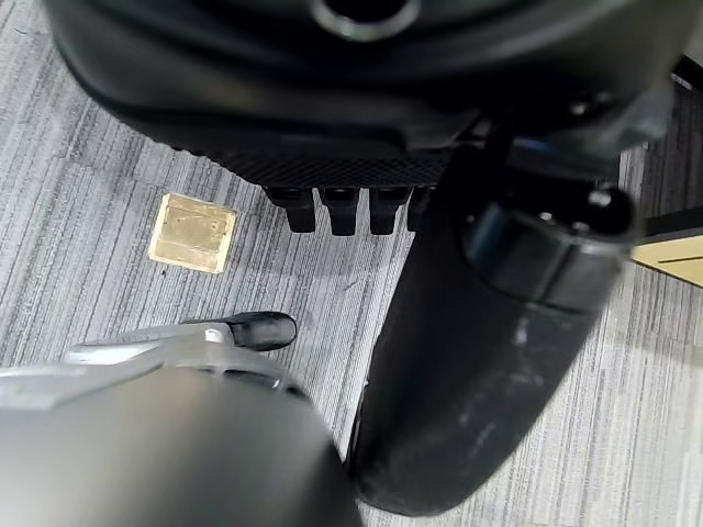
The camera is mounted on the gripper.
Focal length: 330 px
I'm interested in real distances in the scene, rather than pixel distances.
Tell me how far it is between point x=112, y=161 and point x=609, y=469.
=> 1.223 metres
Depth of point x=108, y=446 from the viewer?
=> 0.080 metres
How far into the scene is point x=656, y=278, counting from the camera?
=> 0.892 metres
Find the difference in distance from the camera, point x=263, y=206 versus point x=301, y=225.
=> 0.447 metres
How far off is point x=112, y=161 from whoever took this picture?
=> 0.559 metres
